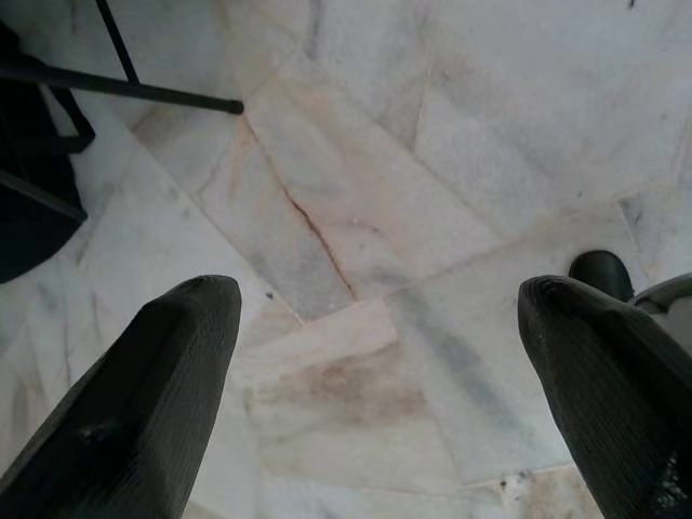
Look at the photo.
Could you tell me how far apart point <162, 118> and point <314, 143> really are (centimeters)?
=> 32.6 centimeters
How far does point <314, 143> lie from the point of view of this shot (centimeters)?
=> 70.3 centimeters
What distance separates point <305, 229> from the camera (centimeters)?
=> 71.5 centimeters
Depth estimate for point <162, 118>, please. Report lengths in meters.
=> 0.823 meters
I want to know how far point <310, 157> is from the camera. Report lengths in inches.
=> 27.8 inches
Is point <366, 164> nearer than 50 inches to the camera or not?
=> yes
